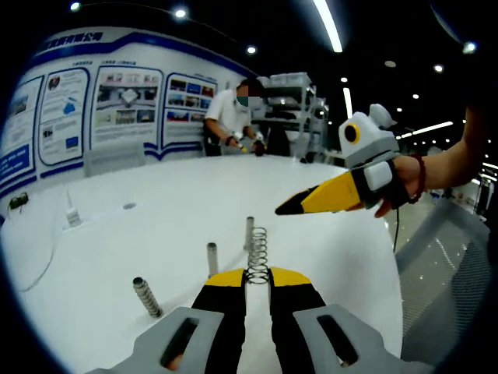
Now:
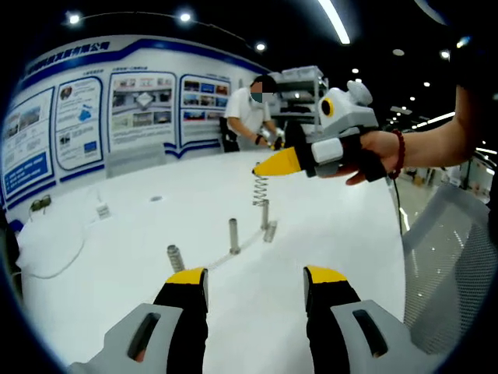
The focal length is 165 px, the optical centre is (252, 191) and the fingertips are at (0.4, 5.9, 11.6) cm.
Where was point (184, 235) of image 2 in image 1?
[156, 254]
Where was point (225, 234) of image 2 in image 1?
[203, 258]
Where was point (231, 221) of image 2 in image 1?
[210, 246]
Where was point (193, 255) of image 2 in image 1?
[165, 282]
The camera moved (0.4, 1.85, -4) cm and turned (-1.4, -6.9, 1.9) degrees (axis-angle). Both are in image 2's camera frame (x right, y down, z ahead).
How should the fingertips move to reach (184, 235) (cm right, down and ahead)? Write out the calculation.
Match in image 1: (156, 254)
Lens distortion: too large to triangulate
Depth by eye ≈ 28.0 cm
Right of the camera ≈ -12.7 cm
Down from the camera ≈ 8.2 cm
Offset = (right, down, depth) - fingertips = (-12.7, 8.2, 28.0) - (0.4, 5.9, 11.6) = (-13.1, 2.3, 16.4) cm
Between the fingers? no
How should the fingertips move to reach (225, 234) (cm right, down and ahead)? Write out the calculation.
Match in image 1: (203, 258)
Lens distortion: too large to triangulate
Depth by eye ≈ 29.0 cm
Right of the camera ≈ -5.0 cm
Down from the camera ≈ 7.9 cm
Offset = (right, down, depth) - fingertips = (-5.0, 7.9, 29.0) - (0.4, 5.9, 11.6) = (-5.4, 2.0, 17.4) cm
Between the fingers? no
